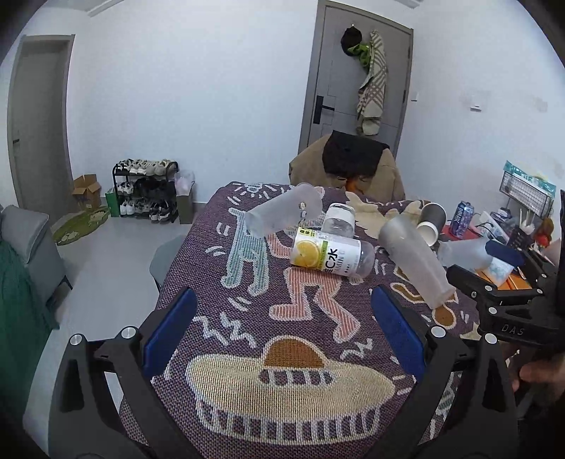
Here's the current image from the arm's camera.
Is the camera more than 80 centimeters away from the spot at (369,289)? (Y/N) N
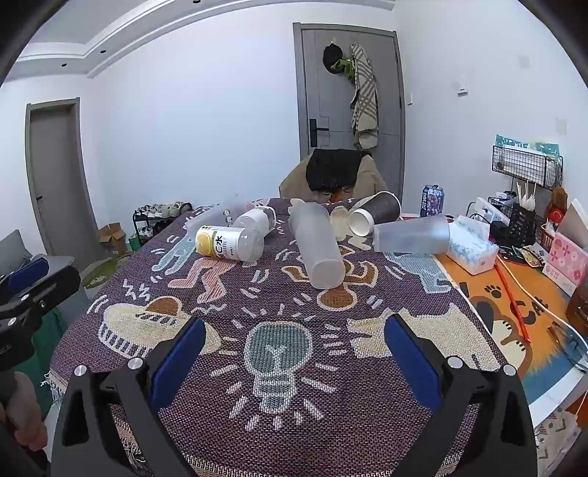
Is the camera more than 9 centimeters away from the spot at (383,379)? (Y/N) Y
